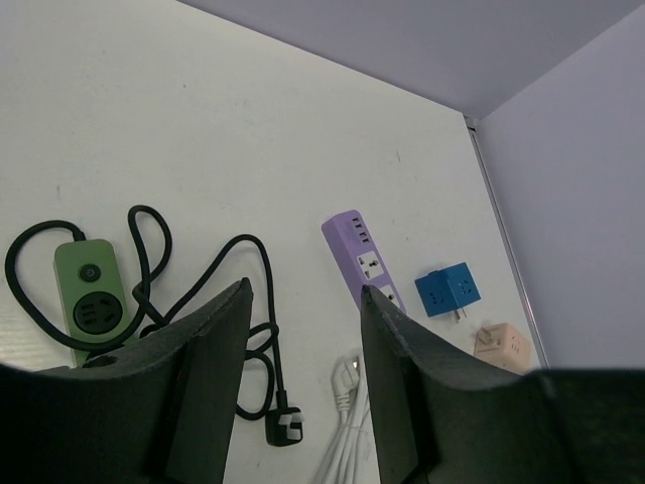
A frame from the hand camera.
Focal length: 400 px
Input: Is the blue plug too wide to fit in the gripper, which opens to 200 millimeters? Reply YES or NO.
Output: NO
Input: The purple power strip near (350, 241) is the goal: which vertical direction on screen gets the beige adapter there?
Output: up
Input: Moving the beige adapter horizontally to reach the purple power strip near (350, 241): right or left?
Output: left
